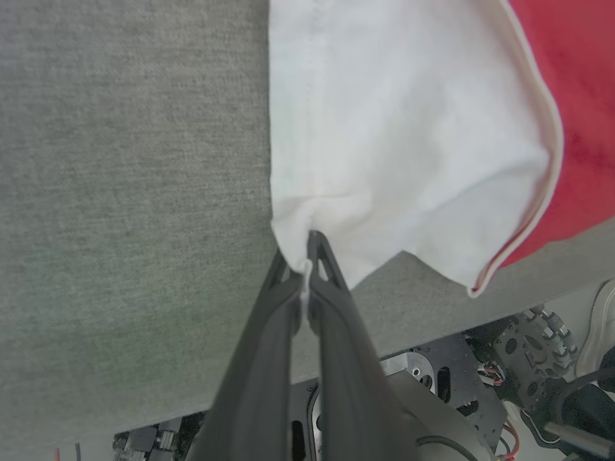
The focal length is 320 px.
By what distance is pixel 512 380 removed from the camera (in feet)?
1.25

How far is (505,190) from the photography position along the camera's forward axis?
5.24 inches

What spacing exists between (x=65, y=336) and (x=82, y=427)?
0.136ft

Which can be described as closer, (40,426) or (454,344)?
(40,426)

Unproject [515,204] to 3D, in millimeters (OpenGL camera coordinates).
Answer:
(89, 11, -136)

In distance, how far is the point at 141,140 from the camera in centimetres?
8.8

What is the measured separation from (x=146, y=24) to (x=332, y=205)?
0.08 meters

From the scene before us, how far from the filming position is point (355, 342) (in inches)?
2.67

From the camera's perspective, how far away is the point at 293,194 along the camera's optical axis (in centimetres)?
10.8

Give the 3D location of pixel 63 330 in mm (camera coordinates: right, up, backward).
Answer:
(-78, -32, -96)

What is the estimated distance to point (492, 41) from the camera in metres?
0.11

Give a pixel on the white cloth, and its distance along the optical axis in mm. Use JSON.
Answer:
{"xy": [396, 127], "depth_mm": 112}

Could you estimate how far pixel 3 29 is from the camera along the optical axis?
0.226 ft

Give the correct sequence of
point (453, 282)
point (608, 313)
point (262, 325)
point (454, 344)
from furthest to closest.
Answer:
point (608, 313)
point (454, 344)
point (453, 282)
point (262, 325)

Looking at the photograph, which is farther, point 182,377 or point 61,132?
point 182,377

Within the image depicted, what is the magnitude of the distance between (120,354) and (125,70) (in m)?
0.09

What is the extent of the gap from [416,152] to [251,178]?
61mm

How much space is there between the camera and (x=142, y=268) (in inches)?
3.89
